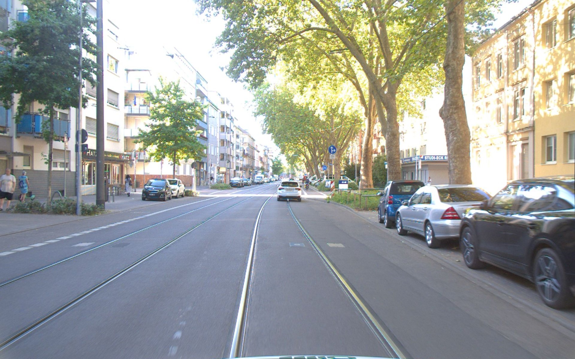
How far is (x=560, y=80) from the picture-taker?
29.6 meters

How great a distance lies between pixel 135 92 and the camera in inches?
2404

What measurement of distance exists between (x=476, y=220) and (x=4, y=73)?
18.1 metres

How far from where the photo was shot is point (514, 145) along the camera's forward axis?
120ft

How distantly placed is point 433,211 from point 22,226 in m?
13.0

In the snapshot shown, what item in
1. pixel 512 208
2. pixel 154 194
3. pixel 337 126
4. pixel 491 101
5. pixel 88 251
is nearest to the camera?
pixel 512 208

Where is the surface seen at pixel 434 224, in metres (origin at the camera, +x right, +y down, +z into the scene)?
(3.29, 1.06, 11.18)

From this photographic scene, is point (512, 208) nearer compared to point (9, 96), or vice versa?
point (512, 208)

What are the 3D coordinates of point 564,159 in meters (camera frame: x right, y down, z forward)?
(16.43, -0.97, 29.19)

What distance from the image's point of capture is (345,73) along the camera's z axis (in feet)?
121

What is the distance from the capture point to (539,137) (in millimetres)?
32141

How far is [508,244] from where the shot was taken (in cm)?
735

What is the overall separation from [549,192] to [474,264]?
8.73 ft

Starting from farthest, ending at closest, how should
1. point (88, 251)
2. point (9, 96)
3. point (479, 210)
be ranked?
point (9, 96) → point (88, 251) → point (479, 210)

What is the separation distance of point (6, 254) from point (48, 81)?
431 inches

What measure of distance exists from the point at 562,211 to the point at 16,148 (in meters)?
28.3

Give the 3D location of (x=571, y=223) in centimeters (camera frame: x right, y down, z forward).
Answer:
(336, 54, 580)

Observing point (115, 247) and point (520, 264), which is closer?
point (520, 264)

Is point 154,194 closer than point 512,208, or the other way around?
point 512,208

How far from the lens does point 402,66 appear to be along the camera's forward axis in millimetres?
17812

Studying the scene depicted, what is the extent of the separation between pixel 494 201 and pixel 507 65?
33040 millimetres

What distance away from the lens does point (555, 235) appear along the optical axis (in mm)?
6025

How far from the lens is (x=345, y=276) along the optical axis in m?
7.73
